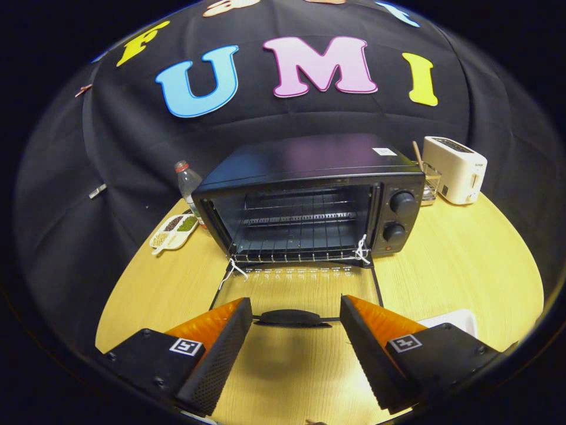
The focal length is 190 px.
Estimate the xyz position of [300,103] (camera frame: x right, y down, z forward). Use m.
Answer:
(0.051, -0.431, 0.546)

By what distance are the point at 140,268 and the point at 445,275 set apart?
2.342 feet

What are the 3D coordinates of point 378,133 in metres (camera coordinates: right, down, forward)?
(0.356, -0.352, 0.598)

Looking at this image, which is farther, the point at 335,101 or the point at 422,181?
the point at 335,101

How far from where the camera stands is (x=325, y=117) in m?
0.577

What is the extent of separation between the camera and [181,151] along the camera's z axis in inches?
25.90

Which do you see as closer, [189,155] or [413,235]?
[413,235]

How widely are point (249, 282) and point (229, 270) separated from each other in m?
0.049

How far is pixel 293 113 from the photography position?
574 millimetres

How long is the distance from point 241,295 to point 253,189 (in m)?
0.211

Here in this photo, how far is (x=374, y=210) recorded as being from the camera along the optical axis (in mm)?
239

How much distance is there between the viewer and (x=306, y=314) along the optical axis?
0.236 m

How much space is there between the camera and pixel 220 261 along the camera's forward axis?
0.390 m

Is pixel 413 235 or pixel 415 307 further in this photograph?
pixel 413 235

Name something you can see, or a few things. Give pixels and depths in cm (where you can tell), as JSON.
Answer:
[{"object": "divided snack tray", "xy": [174, 232], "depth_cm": 50.1}, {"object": "round wooden desk", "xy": [469, 265]}, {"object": "toaster oven", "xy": [310, 198]}, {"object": "water bottle", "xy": [187, 183]}, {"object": "white toaster", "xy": [456, 170], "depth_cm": 34.4}, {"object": "plate", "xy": [453, 321]}]

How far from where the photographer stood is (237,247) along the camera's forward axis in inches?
13.31

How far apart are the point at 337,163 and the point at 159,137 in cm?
75.2

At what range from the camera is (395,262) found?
303mm
